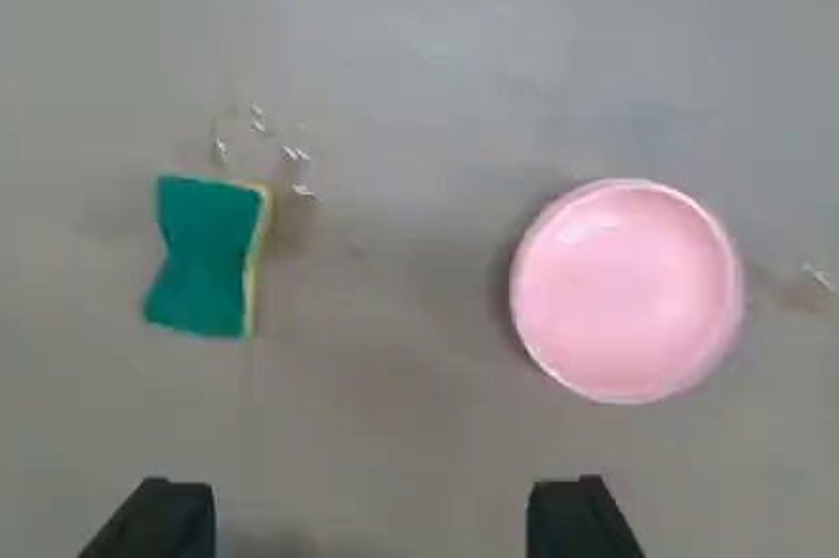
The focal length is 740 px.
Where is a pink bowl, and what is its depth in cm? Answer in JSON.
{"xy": [628, 277], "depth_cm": 48.7}
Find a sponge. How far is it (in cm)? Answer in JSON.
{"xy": [212, 223], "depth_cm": 46.7}
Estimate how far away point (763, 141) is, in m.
0.478
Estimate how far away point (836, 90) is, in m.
0.472
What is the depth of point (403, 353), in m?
0.508
